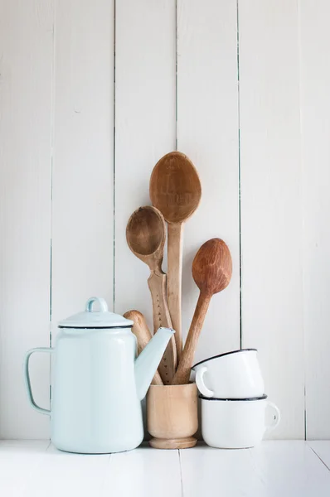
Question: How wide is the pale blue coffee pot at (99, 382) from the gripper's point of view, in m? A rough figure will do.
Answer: About 0.2 metres.

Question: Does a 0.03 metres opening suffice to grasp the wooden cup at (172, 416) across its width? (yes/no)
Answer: No.

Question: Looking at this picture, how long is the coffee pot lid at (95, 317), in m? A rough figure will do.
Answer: About 0.1 metres.

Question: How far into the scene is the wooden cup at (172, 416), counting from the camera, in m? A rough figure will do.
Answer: About 1.5 metres.

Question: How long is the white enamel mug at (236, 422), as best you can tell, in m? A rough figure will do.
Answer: About 0.1 metres.

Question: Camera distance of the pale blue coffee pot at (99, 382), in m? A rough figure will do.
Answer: About 1.4 metres.

